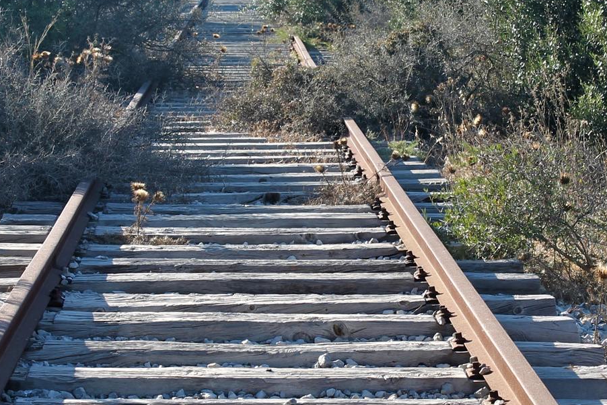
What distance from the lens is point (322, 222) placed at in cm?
715

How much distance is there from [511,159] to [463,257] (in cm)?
72

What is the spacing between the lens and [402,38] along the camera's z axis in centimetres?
1113

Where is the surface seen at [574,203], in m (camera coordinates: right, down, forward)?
(1.71, 0.01, 6.50)

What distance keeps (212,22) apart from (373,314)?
18086 millimetres

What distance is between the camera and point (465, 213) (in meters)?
6.51

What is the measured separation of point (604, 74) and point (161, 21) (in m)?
6.54

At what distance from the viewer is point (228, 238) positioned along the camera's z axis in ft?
22.3

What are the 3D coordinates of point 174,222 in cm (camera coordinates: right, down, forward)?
(-89, 14, 714)

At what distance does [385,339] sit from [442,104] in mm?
5440

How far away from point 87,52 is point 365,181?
3726mm

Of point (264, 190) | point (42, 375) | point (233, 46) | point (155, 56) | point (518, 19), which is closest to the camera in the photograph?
point (42, 375)

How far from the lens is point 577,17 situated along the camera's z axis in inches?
429

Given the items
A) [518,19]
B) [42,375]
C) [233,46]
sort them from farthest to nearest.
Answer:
1. [233,46]
2. [518,19]
3. [42,375]

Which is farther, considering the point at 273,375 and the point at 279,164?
the point at 279,164

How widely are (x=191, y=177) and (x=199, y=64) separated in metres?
6.67

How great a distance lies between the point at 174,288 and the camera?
19.1 feet

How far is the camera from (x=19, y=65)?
9263 millimetres

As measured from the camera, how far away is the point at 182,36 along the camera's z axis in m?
14.4

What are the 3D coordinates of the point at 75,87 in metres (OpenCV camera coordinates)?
(-1.95, -0.98, 8.81)

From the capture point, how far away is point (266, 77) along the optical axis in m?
11.7

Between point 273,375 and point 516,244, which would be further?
point 516,244

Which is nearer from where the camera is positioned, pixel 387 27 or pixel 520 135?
pixel 520 135
